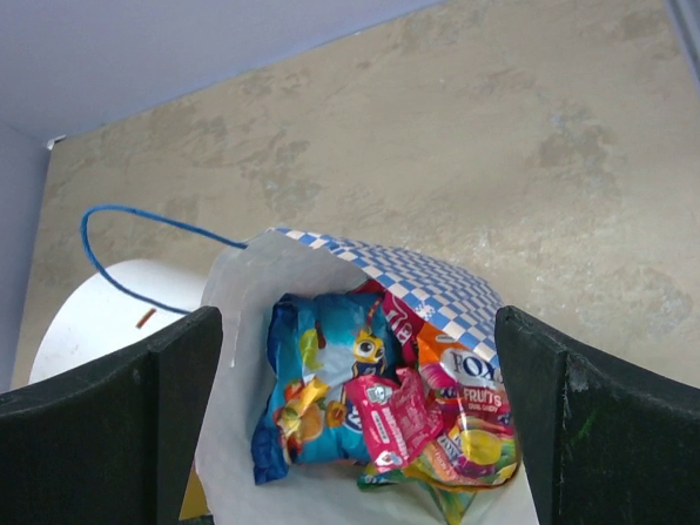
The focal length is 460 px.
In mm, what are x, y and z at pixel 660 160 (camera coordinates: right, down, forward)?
(356, -117, 515)

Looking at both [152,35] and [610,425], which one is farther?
[152,35]

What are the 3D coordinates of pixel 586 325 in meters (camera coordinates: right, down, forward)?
(0.260, 0.070, 0.497)

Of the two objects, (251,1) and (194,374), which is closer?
(194,374)

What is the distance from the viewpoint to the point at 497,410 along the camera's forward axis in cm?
43.2

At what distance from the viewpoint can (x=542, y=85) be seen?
1.959ft

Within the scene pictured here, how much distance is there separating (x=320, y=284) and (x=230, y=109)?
1.528ft

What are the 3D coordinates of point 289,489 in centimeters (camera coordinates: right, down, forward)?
(-5.5, 20.5, 41.4)

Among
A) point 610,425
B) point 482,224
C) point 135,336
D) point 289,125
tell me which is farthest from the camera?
point 289,125

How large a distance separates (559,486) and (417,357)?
1.175 feet

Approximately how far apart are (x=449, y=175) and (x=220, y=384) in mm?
392

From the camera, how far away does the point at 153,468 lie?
0.101 meters

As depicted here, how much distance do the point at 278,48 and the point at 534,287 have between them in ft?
1.893

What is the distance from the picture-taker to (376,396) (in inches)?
16.42

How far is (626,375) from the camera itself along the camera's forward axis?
0.286 ft

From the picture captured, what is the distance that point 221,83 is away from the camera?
0.832m

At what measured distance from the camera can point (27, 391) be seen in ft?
0.271

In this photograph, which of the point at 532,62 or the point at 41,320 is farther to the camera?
the point at 41,320

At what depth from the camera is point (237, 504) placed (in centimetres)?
36.3

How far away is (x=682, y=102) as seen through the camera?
1.718ft

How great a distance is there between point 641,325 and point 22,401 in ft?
1.780

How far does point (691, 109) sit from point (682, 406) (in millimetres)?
601

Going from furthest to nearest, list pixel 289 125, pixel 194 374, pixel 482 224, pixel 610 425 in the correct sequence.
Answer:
pixel 289 125
pixel 482 224
pixel 194 374
pixel 610 425
